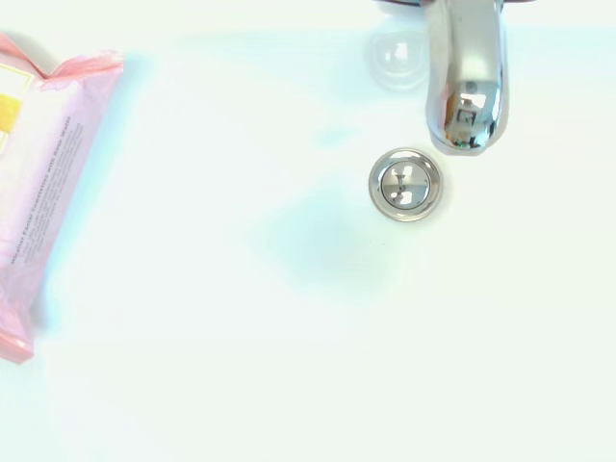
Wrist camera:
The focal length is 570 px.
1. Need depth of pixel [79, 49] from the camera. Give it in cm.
Around 40.1 cm.
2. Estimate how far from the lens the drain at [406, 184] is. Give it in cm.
Around 38.5 cm.
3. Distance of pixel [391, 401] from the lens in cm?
Around 38.1 cm.
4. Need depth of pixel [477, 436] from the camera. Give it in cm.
Around 37.6 cm.
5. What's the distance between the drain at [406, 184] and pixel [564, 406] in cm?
Around 17.6 cm.
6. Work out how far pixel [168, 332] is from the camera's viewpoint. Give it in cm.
Around 39.5 cm.
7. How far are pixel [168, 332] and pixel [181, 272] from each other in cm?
Around 4.1 cm.
